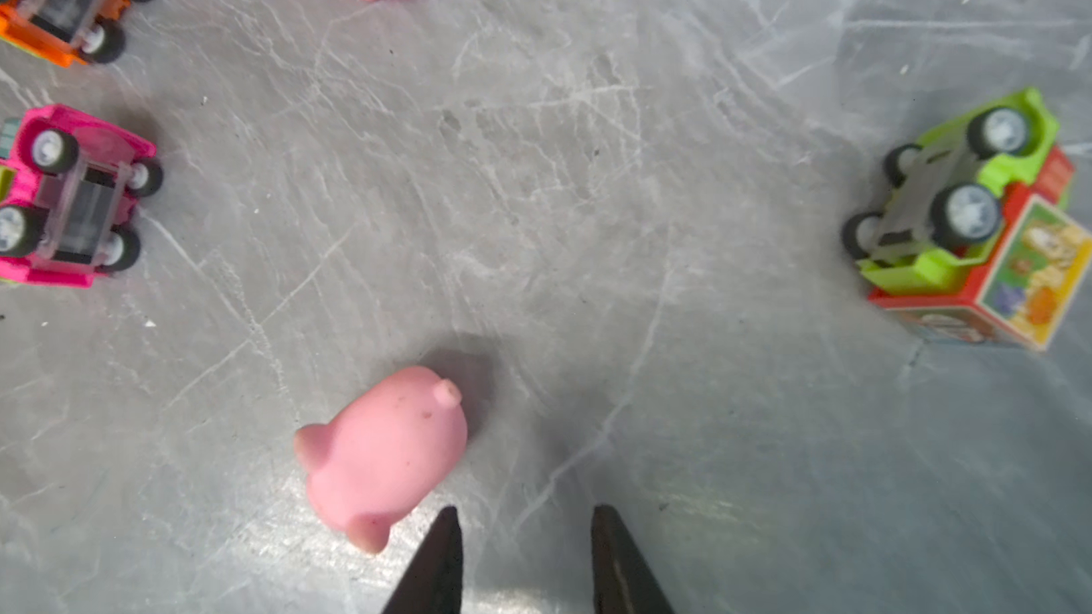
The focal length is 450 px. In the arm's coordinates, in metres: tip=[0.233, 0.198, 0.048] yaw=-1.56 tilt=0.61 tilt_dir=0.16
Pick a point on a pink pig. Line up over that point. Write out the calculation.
Pink pig: at (385, 450)
Spot straight below the gripper: (533, 477)
Offset right in the picture: about -0.034 m
Offset up in the picture: about 0.012 m
Picture right, in the arm's axes = (cos(yaw), sin(yaw)) = (cos(-1.56), sin(-1.56)) = (0.011, -1.000)
Picture up, in the arm's axes = (-sin(yaw), cos(yaw)) = (1.000, 0.011)
Move = offset right * picture right + offset up * picture up = -0.034 * (0.011, -1.000) + 0.012 * (1.000, 0.011) = (0.012, 0.034) m
Target = tip + move = (0.233, 0.198) + (0.012, 0.034) = (0.245, 0.232) m
Distance to move = sqrt(0.012^2 + 0.034^2) = 0.036 m
Already lined up (within 0.02 m)? 0.036 >= 0.02, so no
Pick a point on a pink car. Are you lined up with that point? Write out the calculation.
Pink car: at (59, 197)
Spot straight below the gripper: (533, 477)
Offset right in the picture: about -0.127 m
Offset up in the picture: about 0.073 m
Picture right, in the arm's axes = (cos(yaw), sin(yaw)) = (cos(-1.56), sin(-1.56)) = (0.011, -1.000)
Picture up, in the arm's axes = (-sin(yaw), cos(yaw)) = (1.000, 0.011)
Move = offset right * picture right + offset up * picture up = -0.127 * (0.011, -1.000) + 0.073 * (1.000, 0.011) = (0.072, 0.128) m
Target = tip + move = (0.233, 0.198) + (0.072, 0.128) = (0.305, 0.326) m
Distance to move = sqrt(0.072^2 + 0.128^2) = 0.147 m
Lined up (within 0.02 m)? 0.147 >= 0.02, so no
